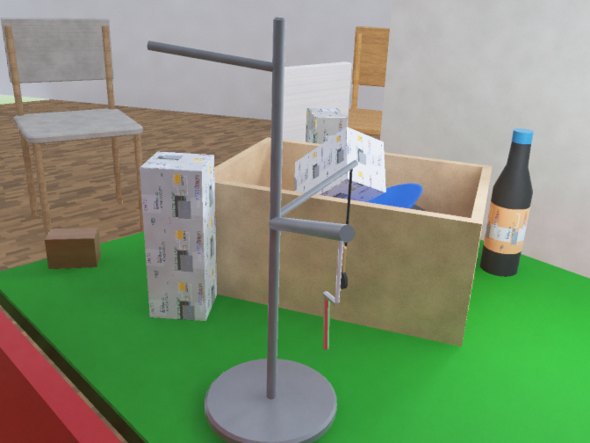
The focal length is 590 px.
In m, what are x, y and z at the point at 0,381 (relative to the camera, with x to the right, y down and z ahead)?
(-0.249, 0.136, 0.503)

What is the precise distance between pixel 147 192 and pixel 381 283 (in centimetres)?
31.6

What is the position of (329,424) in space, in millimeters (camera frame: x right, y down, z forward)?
(35, 207, 597)

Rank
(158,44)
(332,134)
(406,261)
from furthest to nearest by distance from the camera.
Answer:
(332,134) → (406,261) → (158,44)

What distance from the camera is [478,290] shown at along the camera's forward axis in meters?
0.887

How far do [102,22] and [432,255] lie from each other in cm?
227.8

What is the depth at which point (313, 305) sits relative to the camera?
2.632 ft

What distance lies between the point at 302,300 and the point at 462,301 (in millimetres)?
214

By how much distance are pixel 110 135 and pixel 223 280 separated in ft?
5.512

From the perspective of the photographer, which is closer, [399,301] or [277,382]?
[277,382]

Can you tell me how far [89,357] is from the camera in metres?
0.704

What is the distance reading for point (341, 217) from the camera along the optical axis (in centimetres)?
74.2

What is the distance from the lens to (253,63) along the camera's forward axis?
49.4cm

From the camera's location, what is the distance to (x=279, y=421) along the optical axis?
590 mm

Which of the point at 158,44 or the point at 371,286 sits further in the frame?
the point at 371,286

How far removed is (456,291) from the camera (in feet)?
2.371

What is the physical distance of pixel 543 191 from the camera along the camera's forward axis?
1189 mm
